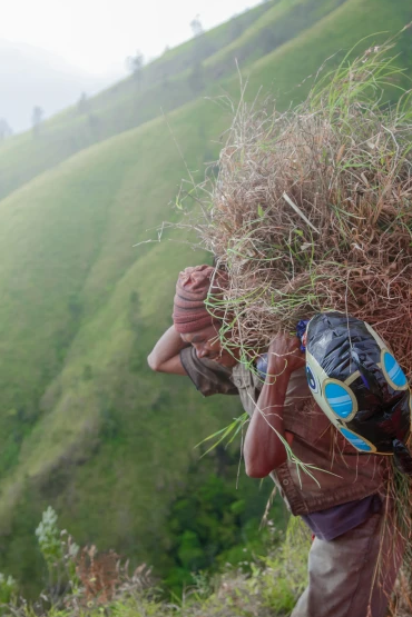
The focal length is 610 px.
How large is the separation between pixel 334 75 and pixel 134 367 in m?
3.28

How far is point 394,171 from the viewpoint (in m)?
1.14

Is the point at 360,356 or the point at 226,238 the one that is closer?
the point at 360,356

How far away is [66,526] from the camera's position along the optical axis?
405cm

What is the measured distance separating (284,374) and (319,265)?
230 mm

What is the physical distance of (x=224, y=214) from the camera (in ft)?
4.23

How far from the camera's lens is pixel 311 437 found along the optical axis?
133 centimetres

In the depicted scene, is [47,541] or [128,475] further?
[128,475]

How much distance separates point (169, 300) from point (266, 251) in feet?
10.9

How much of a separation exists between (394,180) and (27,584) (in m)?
3.75

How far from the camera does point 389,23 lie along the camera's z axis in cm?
440

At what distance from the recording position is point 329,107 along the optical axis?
1.29 metres

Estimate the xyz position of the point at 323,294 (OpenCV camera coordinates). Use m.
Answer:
(0.22, -0.03, 1.12)

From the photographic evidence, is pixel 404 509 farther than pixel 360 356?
Yes

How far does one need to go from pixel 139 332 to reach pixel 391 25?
2913 mm

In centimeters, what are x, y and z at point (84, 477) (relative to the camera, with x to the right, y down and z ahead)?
(-83, 115, 416)

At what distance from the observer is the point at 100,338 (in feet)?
15.3

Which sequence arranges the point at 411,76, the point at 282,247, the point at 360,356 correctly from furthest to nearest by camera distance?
1. the point at 411,76
2. the point at 282,247
3. the point at 360,356

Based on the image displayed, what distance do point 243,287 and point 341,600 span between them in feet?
2.42

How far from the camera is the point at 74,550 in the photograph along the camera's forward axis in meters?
2.67

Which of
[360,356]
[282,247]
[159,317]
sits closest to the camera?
[360,356]

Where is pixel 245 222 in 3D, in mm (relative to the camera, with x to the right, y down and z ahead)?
(79, -170, 1205)

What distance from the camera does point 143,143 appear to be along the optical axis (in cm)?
544
